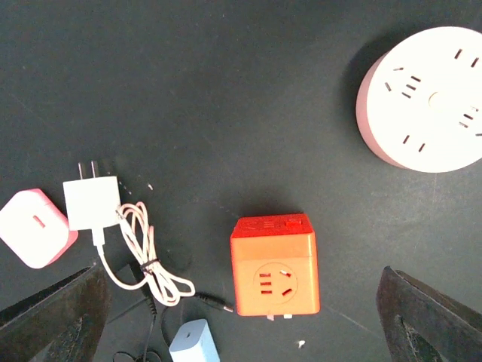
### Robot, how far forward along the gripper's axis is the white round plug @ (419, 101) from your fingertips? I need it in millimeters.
143mm forward.

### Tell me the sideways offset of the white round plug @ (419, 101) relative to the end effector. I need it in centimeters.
12.4cm to the right, roughly.

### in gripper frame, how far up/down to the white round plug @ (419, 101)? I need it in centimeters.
It's 3.4cm up in the gripper's frame.

